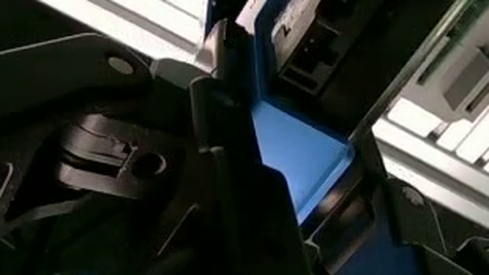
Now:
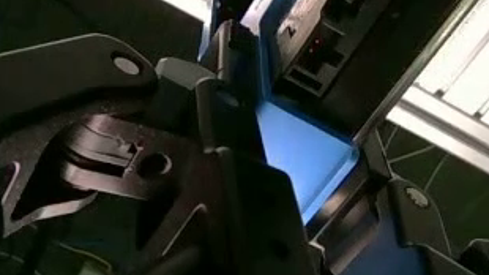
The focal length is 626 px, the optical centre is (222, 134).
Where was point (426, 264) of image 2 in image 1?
on the gripper
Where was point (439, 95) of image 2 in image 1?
[479, 165]
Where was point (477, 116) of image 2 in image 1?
out of view
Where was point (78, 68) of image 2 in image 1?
on the gripper
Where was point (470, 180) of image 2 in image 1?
hidden
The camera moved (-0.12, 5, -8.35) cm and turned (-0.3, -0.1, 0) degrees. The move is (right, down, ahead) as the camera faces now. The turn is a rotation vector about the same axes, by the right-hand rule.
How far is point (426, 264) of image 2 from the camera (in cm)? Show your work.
Match in image 1: it moves with the camera, so can't triangulate
Depth by eye: about 10.2 cm
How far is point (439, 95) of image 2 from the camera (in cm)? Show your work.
Match in image 1: (479, 165)
Lens distortion: small
Corrected for the turn = (479, 165) rotated by (0.3, 0.1, 0) degrees = (480, 162)
Disparity in y = 162 - 95 = 67 px
Pixels from centre = 162 - 134 = 28 px
Depth = (focal length * move down - pixels from centre * move ahead) / disparity = (626 * 5 - 28 * (-8.35)) / 67 = (3130 - (-233.8)) / 67 = 3363.8 / 67 = 50.2 cm
